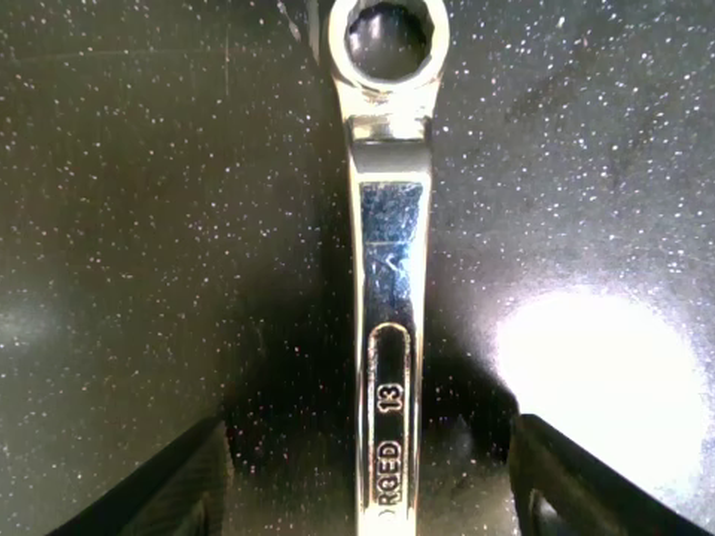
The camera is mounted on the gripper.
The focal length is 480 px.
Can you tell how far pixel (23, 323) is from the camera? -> 10.1 cm, roughly.
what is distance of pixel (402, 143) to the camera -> Close to 9.0 cm.
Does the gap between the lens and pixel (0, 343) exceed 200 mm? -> No
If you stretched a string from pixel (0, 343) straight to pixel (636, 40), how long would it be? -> 14.5 cm or so.
